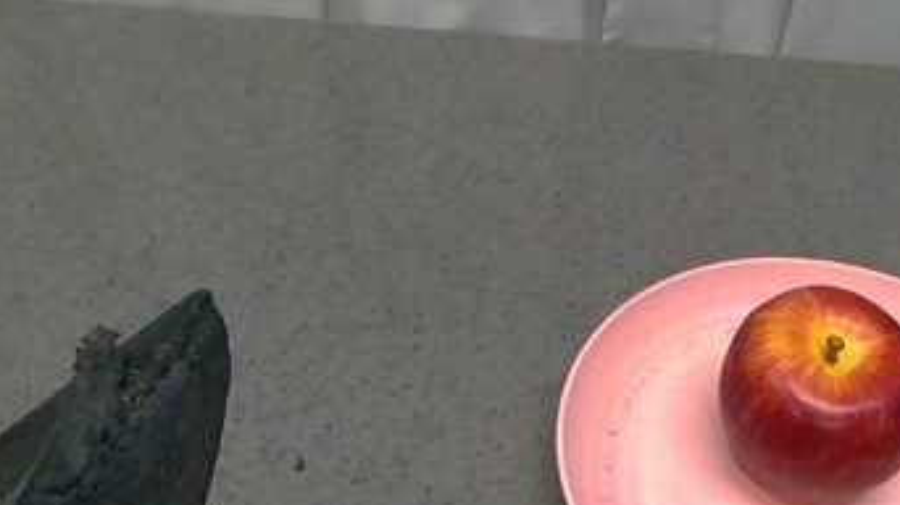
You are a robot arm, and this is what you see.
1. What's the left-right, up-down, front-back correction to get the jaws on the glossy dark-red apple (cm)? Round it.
9 cm to the right, 20 cm down, 21 cm forward
